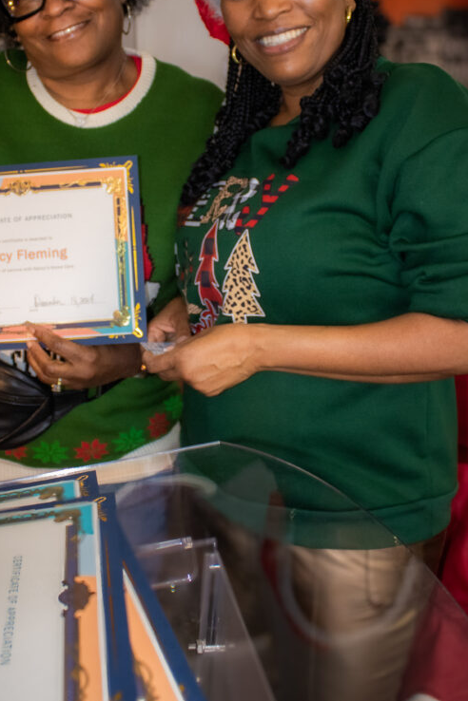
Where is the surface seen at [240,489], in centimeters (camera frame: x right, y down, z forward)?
(1, 20, 104)

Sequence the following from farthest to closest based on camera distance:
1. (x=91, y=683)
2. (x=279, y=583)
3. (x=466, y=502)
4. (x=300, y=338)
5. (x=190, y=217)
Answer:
(x=466, y=502)
(x=190, y=217)
(x=300, y=338)
(x=279, y=583)
(x=91, y=683)

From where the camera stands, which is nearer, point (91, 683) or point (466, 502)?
point (91, 683)

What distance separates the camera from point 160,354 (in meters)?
1.26

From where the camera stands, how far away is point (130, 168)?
121 cm

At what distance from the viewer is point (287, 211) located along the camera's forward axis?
1.14 meters

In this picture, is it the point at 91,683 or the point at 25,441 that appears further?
the point at 25,441

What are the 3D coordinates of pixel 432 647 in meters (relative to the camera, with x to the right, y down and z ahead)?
(0.20, 0.30, 0.78)

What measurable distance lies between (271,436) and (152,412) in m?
0.40

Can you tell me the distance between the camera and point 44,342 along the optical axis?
123 centimetres

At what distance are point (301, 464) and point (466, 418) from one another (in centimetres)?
78

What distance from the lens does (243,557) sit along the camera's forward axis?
909mm

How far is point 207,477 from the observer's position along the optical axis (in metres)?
1.06

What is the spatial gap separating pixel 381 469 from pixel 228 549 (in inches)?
14.7

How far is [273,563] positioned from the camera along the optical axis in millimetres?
912

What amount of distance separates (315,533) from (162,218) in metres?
0.73

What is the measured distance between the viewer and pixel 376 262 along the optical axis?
3.70 ft

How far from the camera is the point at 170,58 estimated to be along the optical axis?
310cm

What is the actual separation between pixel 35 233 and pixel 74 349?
212 mm

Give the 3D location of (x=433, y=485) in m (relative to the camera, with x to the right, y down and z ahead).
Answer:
(0.33, 0.22, 1.23)

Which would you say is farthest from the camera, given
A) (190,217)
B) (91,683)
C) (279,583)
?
(190,217)

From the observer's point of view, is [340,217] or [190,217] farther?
[190,217]

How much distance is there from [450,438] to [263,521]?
445mm
